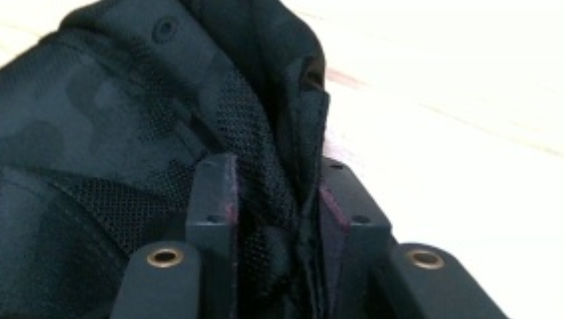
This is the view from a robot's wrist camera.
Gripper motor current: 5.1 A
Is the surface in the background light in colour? Yes, the background surface is very pale.
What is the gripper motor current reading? The gripper motor current is 5.1 A.
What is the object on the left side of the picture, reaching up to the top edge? A black fabric item with mesh
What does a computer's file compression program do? It makes files take up less storage space.
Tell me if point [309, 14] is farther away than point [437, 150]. Yep.
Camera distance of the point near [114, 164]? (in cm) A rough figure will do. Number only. 12
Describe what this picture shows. A gripper with two dark fingers is closed around a black fabric item with mesh parts, above a pale surface.
